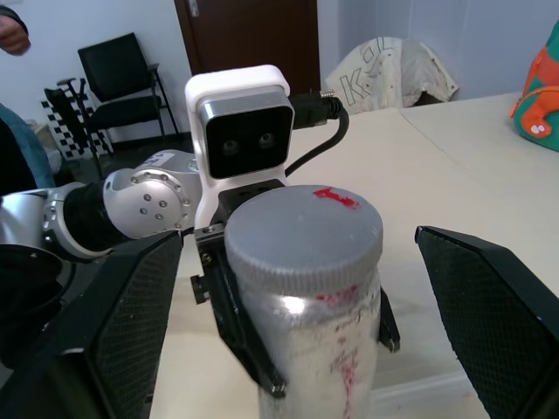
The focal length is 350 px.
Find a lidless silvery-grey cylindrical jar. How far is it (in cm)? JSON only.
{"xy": [303, 244], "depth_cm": 9.8}
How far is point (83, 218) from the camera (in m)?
0.264
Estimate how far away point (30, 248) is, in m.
0.265
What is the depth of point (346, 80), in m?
1.433
